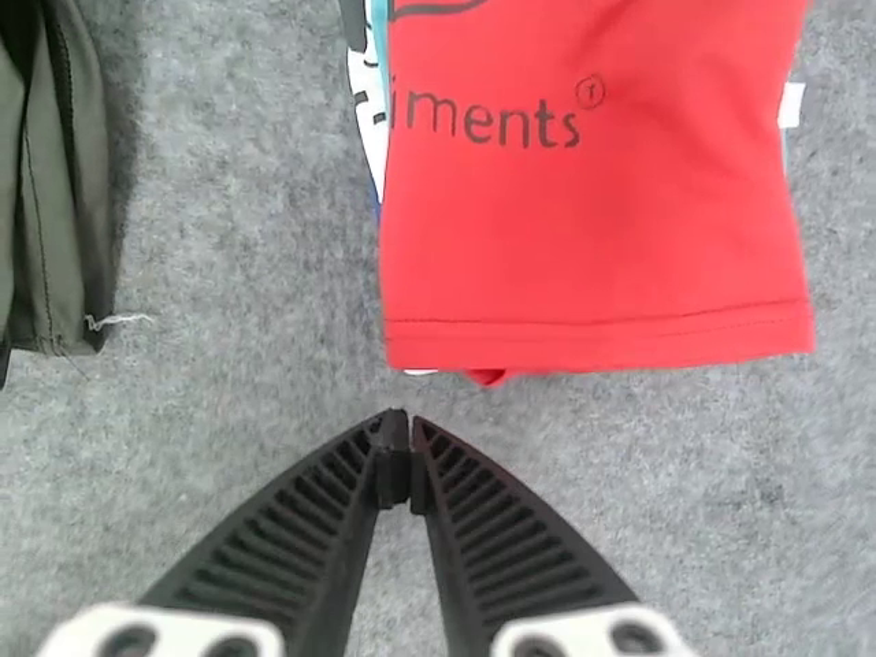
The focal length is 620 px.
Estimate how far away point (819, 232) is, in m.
0.305
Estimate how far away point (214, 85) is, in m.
0.250
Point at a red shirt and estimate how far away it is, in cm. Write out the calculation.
Pixel: (589, 205)
Opposite edges: (378, 194), (787, 185)
Span in pixels = √((787 − 378)² + (194 − 185)²) = 409 px
Actual span ≈ 13.8 cm
Distance = focal length × actual span ÷ span in pixels = 620 × 13.8 ÷ 409 = 20.9 cm
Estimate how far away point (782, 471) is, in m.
0.315
